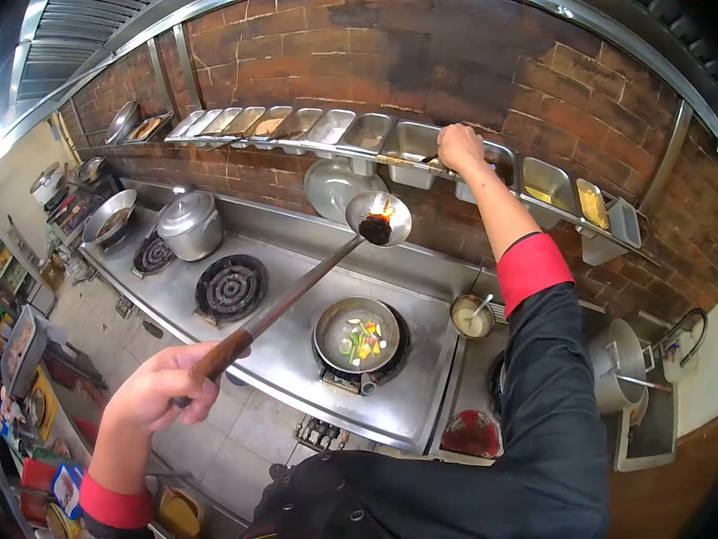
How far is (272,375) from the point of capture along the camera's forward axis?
860 millimetres

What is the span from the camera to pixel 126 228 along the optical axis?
130.9 cm

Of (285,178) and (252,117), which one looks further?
(285,178)

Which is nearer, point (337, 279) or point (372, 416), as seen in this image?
point (372, 416)

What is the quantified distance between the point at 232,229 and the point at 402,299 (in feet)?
3.036

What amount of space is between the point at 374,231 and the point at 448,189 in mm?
397

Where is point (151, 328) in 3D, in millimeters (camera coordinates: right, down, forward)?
(-1141, 326, 1187)

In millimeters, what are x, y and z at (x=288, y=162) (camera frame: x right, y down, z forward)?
(-263, -401, 959)

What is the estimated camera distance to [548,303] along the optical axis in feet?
0.912

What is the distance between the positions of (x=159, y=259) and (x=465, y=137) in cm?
148.4

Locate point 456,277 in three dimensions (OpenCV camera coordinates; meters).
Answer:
(0.381, 0.029, 1.034)

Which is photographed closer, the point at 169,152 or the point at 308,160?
the point at 308,160

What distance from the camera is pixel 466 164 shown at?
40.3cm

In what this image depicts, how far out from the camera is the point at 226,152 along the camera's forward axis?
3.308 feet

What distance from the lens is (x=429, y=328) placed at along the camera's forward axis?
984mm

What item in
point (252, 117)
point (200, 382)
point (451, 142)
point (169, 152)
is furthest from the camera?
point (169, 152)

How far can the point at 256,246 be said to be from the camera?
1.238 metres

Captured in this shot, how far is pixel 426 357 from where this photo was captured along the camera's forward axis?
90.7 centimetres

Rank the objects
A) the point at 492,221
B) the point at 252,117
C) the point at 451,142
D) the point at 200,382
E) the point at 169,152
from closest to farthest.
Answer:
the point at 200,382, the point at 492,221, the point at 451,142, the point at 252,117, the point at 169,152

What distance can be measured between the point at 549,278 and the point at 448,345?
704 mm

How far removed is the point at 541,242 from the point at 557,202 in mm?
425

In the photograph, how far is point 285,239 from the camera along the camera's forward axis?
1.248 m

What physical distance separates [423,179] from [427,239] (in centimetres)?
35.3
